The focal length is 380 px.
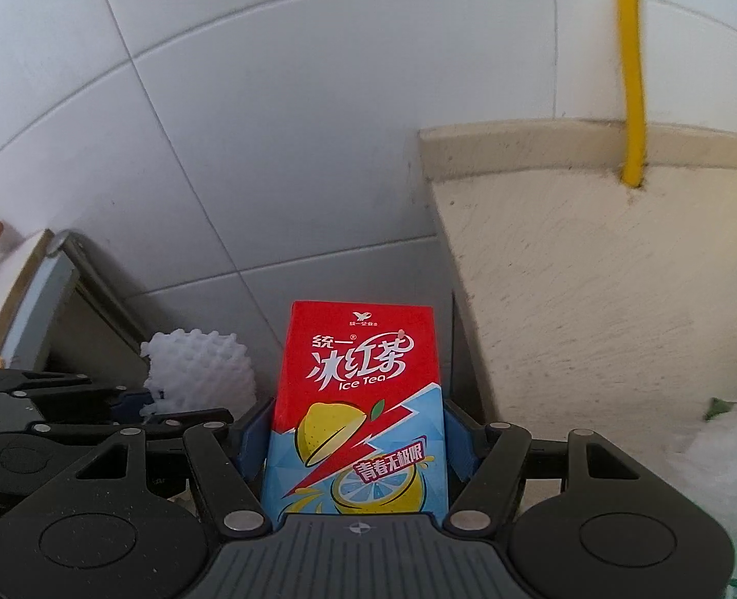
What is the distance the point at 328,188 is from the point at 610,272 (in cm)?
23.1

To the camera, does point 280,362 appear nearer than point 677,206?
No

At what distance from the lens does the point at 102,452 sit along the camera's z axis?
66 millimetres

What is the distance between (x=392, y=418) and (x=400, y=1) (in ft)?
0.849

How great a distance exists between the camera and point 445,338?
1.568 ft

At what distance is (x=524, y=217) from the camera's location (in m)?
0.254

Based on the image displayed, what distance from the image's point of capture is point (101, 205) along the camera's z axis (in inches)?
11.70

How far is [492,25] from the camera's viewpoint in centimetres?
21.7

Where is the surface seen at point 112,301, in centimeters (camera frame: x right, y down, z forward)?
(-29.2, -0.2, 36.8)

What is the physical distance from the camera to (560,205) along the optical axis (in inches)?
10.13

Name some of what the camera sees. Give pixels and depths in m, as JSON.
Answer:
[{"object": "yellow pipe", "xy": [633, 74], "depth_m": 0.212}, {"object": "upright ice tea carton", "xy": [361, 398], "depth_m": 0.119}, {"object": "beige stone counter", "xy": [592, 290], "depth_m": 0.204}]

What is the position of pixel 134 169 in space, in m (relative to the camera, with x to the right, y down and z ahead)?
(-0.204, -0.117, 0.278)

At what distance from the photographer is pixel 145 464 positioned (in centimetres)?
6.5

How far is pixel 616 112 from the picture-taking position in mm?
260

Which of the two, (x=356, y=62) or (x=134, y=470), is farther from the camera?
(x=356, y=62)

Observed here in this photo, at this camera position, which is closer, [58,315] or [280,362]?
[58,315]

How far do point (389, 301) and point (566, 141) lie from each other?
248 millimetres

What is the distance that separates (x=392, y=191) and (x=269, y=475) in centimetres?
27.2
